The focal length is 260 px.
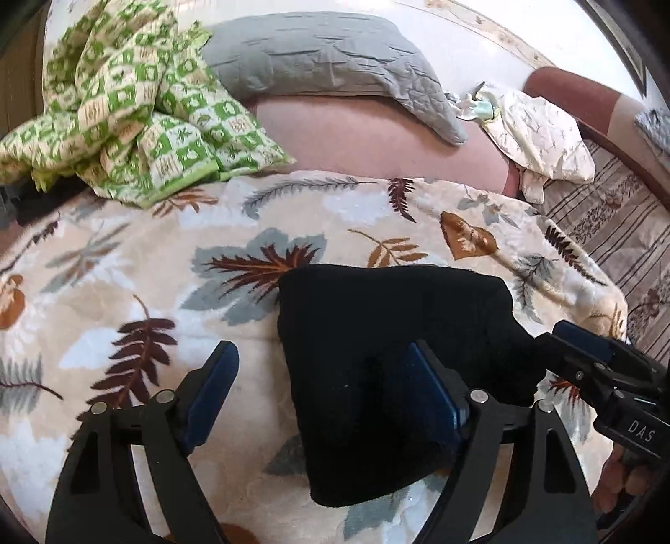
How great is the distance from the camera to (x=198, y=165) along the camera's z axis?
0.331 meters

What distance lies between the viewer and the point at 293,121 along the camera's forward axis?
0.438m

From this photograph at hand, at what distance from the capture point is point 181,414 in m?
0.064

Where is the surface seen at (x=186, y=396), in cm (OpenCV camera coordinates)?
(-4.6, 4.1, 7.1)

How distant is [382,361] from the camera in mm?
140

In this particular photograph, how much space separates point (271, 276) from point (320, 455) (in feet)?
0.574

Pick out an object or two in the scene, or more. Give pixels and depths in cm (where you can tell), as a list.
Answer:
- black pants [389, 334]: 15.3 cm
- crumpled green checked quilt [125, 105]
- grey pillow [326, 66]: 34.7 cm
- striped cover [607, 221]
- leaf-patterned blanket [125, 293]: 19.9 cm
- cream printed cloth [539, 137]

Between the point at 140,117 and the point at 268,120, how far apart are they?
246 millimetres

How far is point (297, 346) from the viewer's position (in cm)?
14.9

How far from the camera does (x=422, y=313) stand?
6.52 inches

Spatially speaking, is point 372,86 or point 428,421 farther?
point 372,86

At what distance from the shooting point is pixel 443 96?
1.221 feet

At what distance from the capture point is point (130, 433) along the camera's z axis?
54mm

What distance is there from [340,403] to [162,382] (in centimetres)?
13.2

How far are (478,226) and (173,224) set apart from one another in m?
0.473

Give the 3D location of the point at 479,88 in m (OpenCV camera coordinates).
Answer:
(0.521, -0.615, 0.568)

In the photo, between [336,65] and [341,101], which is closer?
[336,65]
